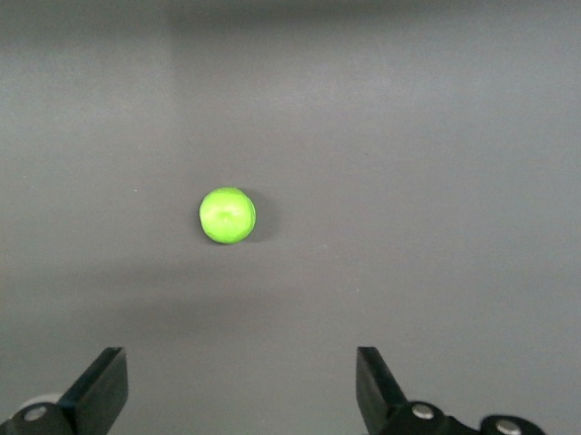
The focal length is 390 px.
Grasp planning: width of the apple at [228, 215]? roughly 7.8 cm
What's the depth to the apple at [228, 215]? roughly 51.7 cm
